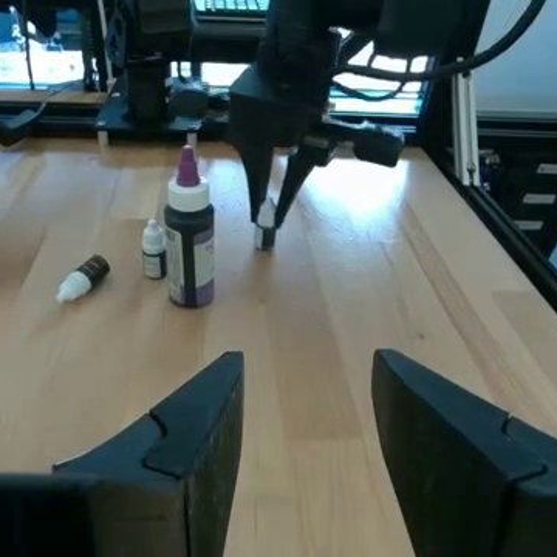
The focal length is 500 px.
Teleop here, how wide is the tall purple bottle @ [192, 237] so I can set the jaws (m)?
Approximately 0.033 m.
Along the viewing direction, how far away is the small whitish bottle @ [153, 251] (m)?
Its depth is about 0.388 m.
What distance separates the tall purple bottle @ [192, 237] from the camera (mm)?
The tall purple bottle @ [192, 237] sits about 338 mm away.
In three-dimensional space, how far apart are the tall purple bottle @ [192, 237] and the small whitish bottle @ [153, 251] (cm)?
I'd say 6.1 cm.
